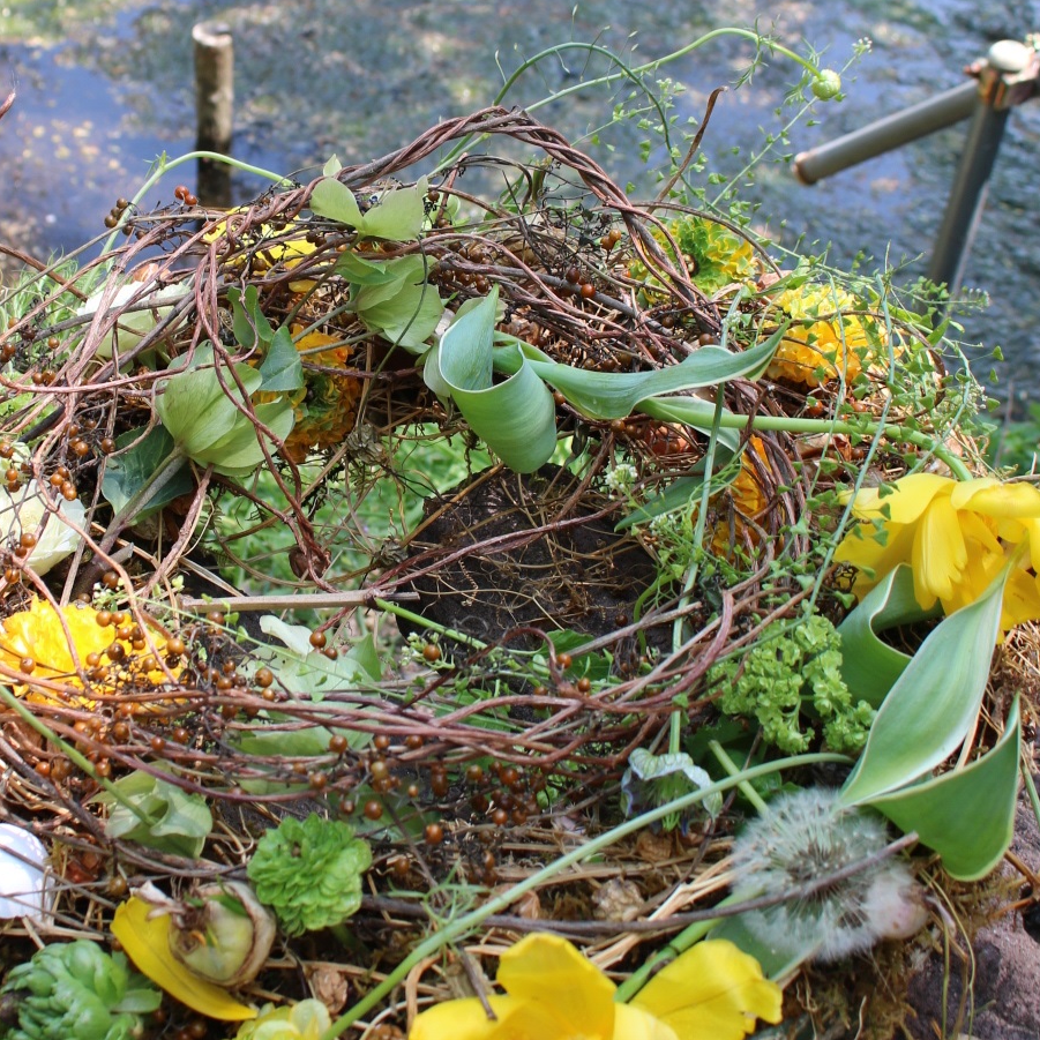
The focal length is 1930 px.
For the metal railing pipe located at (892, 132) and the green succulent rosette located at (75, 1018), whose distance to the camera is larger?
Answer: The metal railing pipe.
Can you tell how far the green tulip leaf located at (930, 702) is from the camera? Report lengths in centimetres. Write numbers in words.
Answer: Seventy centimetres.
